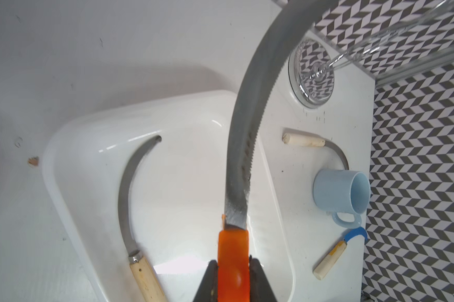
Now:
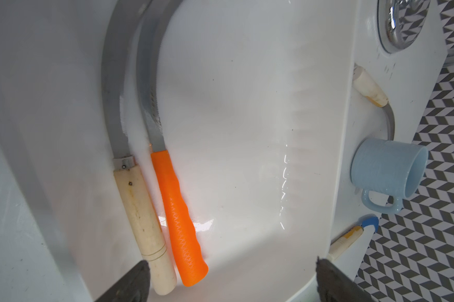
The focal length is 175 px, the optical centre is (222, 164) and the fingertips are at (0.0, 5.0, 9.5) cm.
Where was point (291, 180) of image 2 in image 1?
[256, 226]
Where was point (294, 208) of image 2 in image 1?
[266, 247]
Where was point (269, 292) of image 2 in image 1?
out of view
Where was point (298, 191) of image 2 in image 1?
[264, 235]
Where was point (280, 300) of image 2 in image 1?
out of view
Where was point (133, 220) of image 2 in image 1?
[144, 292]
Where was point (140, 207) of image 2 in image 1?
[148, 283]
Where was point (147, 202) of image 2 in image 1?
[152, 278]
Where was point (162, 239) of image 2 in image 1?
[164, 300]
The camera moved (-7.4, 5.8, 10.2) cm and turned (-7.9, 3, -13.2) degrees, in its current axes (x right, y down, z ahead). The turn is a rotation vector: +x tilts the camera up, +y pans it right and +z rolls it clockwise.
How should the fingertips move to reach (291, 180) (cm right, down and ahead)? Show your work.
Same point in image 1: (256, 226)
Lens distortion: small
Corrected for the turn = (256, 226) rotated by (7.9, -3, 13.2) degrees = (234, 205)
Shift in x = 234 - 291 = -57 px
Pixels from centre = 234 - 222 = 12 px
Depth = (focal length × move right - pixels from centre × move ahead) / shift = (175 × (-7.4) - 12 × 10.2) / (-57) = (-1295 - 122.4) / (-57) = -1417.4 / (-57) = 24.9 cm
Right of the camera ≈ 9.8 cm
Down from the camera ≈ 2.0 cm
From the fingertips = (right, down, depth) - fingertips = (9.8, 2.0, 24.9) - (0.0, 5.0, 9.5) = (9.8, -3.0, 15.4) cm
Would the fingertips close on that exact spot? no
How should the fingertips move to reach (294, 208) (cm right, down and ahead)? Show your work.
Same point in image 1: (266, 247)
Lens distortion: small
Corrected for the turn = (266, 247) rotated by (7.9, -3, 13.2) degrees = (238, 225)
Shift in x = 238 - 294 = -56 px
Pixels from centre = 238 - 222 = 16 px
Depth = (focal length × move right - pixels from centre × move ahead) / shift = (175 × (-7.4) - 16 × 10.2) / (-56) = (-1295 - 163.2) / (-56) = -1458.2 / (-56) = 26.0 cm
Right of the camera ≈ 10.7 cm
Down from the camera ≈ 6.1 cm
From the fingertips = (right, down, depth) - fingertips = (10.7, 6.1, 26.0) - (0.0, 5.0, 9.5) = (10.7, 1.1, 16.5) cm
Would the fingertips close on that exact spot? no
